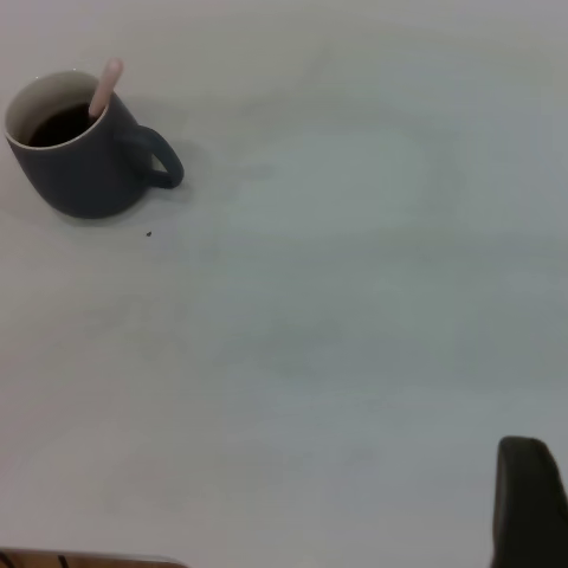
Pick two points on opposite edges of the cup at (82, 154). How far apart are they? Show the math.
Actual span ≈ 9.6 cm
Opposite edges: (42, 195), (127, 110)
Span in the image = √((127 - 42)² + (195 - 110)²) = 120 px
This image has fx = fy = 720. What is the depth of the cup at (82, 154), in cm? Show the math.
Distance from the camera = focal length · actual span / span in the image = 720 · 9.6 / 120 = 57.6 cm
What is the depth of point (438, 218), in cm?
58.0
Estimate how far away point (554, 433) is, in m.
0.49
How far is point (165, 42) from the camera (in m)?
0.69
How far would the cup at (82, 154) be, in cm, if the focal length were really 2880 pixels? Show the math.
Distance from the camera = focal length · actual span / span in the image = 2880 · 9.6 / 120 = 230.4 cm
